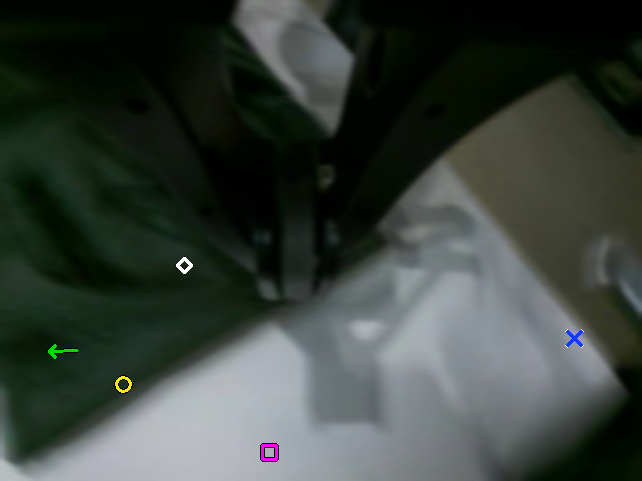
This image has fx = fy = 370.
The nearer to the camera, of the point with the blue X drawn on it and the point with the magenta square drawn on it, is the point with the magenta square drawn on it.
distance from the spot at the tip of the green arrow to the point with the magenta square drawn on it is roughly 4.3 inches
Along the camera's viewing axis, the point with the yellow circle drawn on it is 6.1 inches out.
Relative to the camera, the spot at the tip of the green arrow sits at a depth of 5.6 inches.
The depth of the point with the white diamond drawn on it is 6.4 inches.
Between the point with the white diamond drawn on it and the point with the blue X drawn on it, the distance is 9.6 inches.
